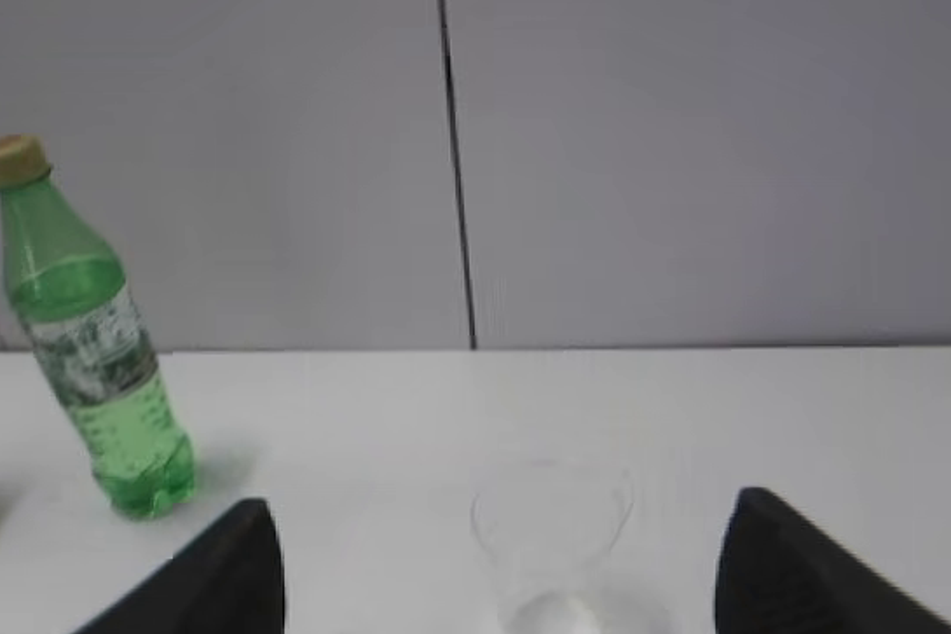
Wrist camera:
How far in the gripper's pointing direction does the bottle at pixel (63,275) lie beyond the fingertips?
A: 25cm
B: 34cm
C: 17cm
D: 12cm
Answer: B: 34cm
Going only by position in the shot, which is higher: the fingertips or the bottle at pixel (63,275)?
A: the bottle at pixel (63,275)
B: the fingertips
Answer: A: the bottle at pixel (63,275)
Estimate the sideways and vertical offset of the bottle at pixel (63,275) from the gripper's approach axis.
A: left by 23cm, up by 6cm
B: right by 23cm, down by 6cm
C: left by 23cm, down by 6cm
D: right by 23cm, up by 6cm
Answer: C: left by 23cm, down by 6cm
